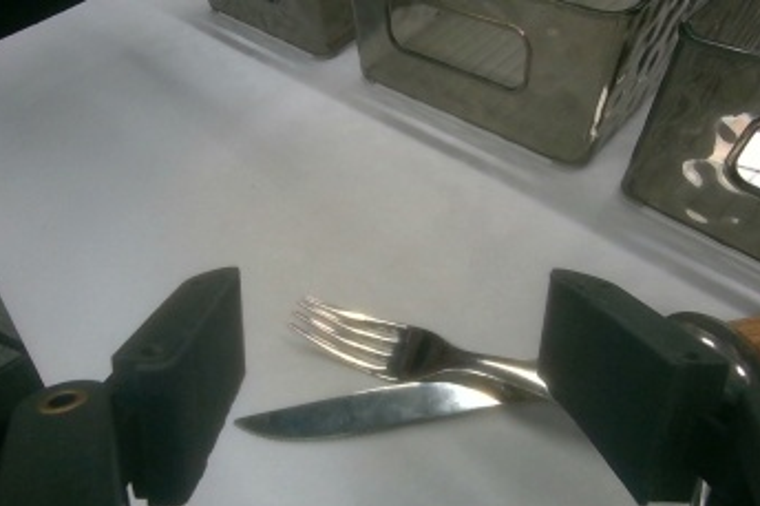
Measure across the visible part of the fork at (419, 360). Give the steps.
Real size ≈ 1.9 cm
Endpoints: (415, 378), (428, 332)
Size in the image = √((428 − 415)² + (378 − 332)²) = 48 px
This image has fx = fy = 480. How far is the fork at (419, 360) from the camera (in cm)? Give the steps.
Distance from the camera = focal length × real size ÷ size in the image = 480 × 1.9 ÷ 48 = 19.0 cm
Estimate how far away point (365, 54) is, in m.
0.286
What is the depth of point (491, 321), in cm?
19.3
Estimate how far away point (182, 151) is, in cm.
29.0
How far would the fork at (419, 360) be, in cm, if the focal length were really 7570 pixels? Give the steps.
Distance from the camera = focal length × real size ÷ size in the image = 7570 × 1.9 ÷ 48 = 299.6 cm
